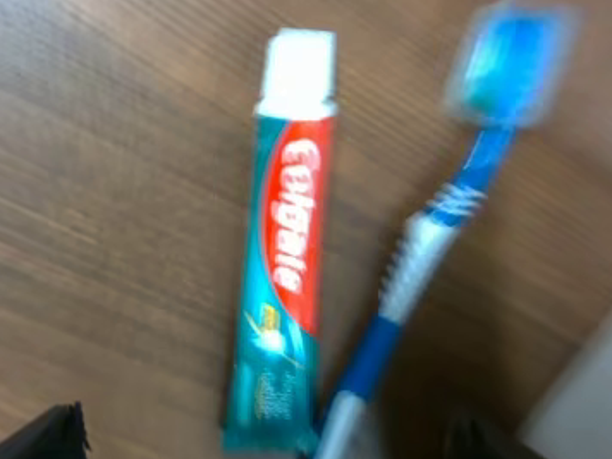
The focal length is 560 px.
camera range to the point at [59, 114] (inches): 6.6
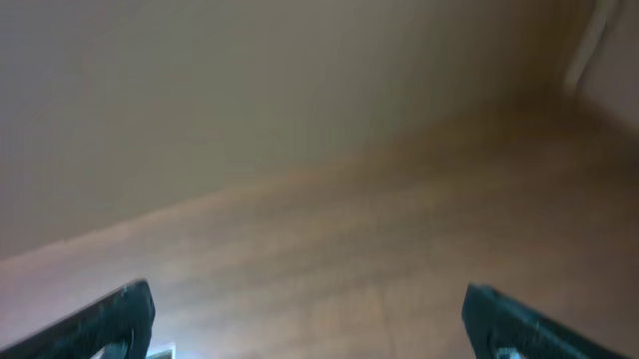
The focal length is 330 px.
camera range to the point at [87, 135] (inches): 20.6
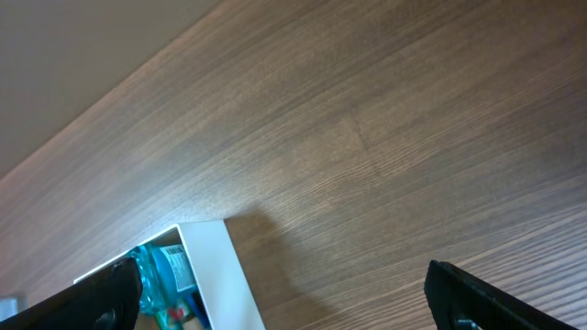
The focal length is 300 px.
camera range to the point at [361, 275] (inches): 14.5
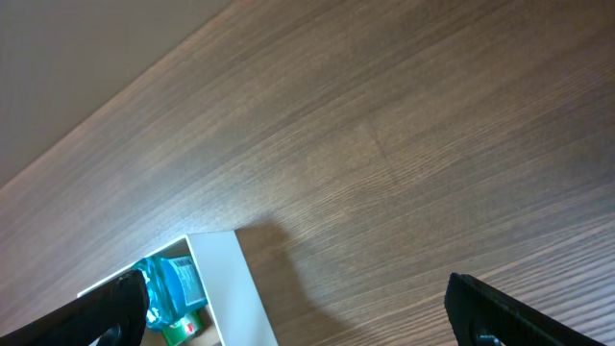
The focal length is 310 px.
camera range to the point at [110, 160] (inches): 21.2
